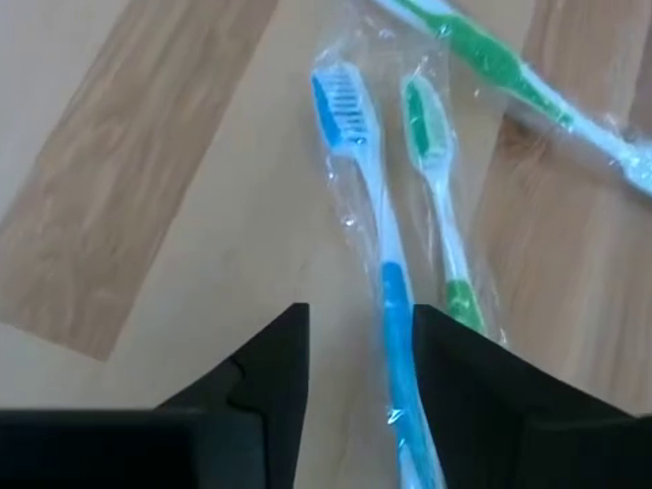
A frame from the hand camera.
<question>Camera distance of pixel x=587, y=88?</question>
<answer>Approx. 0.158 metres</answer>
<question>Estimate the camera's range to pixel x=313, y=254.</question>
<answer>Approx. 0.134 metres</answer>
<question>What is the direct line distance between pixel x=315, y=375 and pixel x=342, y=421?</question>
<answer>Approx. 0.015 metres</answer>
